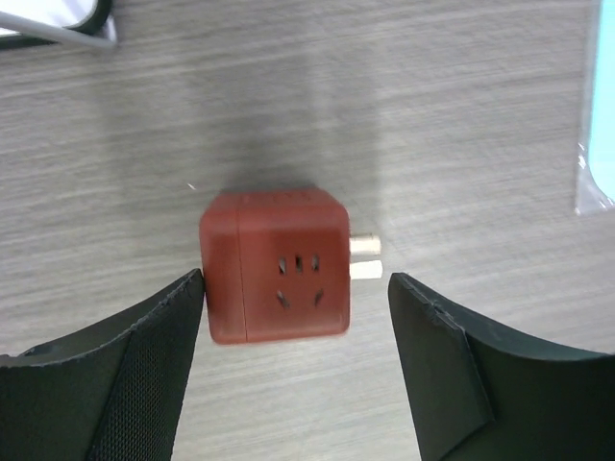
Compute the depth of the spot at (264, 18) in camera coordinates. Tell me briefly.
Its depth is about 6.8 inches.
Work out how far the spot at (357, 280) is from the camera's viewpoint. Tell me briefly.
8.3 inches from the camera.
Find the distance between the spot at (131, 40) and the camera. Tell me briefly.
6.6 inches, roughly.
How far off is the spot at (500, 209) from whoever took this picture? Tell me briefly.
The spot at (500, 209) sits about 8.2 inches away.
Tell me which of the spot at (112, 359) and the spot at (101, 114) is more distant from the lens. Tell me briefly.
Farther: the spot at (101, 114)
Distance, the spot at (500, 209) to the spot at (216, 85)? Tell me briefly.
roughly 6.4 inches
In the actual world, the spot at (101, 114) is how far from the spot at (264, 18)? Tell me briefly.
I'd say 3.5 inches.
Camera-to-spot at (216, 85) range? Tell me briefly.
I'd estimate 7.0 inches.
